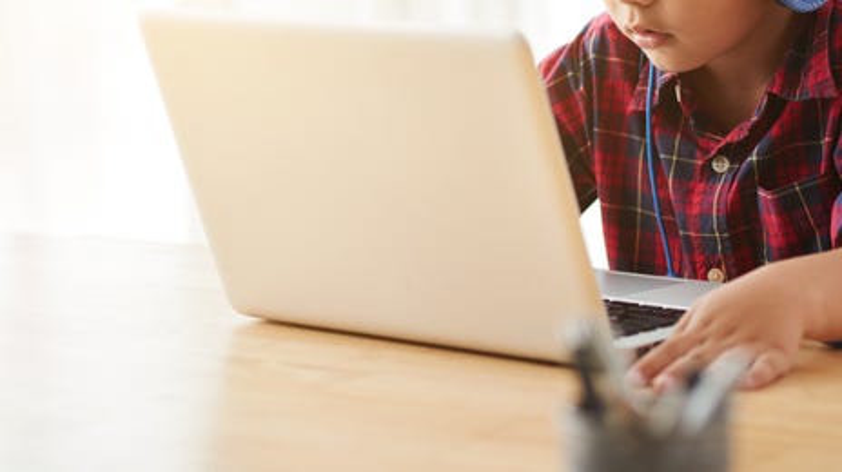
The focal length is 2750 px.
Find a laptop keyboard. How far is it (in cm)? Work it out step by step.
Pixel: (639, 316)
Edges: (608, 316), (679, 316)
Size in the image = 679 - 608 = 71 px
Real size ≈ 5.5 cm
Depth = focal length × real size / size in the image = 2750 × 5.5 / 71 = 213.0 cm
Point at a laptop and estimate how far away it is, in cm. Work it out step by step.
Pixel: (385, 180)
Edges: (151, 60), (668, 322)
Size in the image = √((668 - 151)² + (322 - 60)²) = 580 px
Real size ≈ 43.1 cm
Depth = focal length × real size / size in the image = 2750 × 43.1 / 580 = 204.4 cm
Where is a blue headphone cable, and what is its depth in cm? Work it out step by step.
Pixel: (652, 173)
Edges: (650, 62), (670, 276)
Size in the image = √((670 - 650)² + (276 - 62)²) = 215 px
Real size ≈ 20.5 cm
Depth = focal length × real size / size in the image = 2750 × 20.5 / 215 = 262.2 cm
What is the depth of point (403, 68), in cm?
197.3
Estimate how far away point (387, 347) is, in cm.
212.1
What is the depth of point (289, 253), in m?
2.147
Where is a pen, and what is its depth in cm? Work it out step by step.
Pixel: (597, 373)
Edges: (579, 320), (614, 423)
Size in the image = √((614 - 579)² + (423 - 320)²) = 109 px
Real size ≈ 5.8 cm
Depth = focal length × real size / size in the image = 2750 × 5.8 / 109 = 146.3 cm
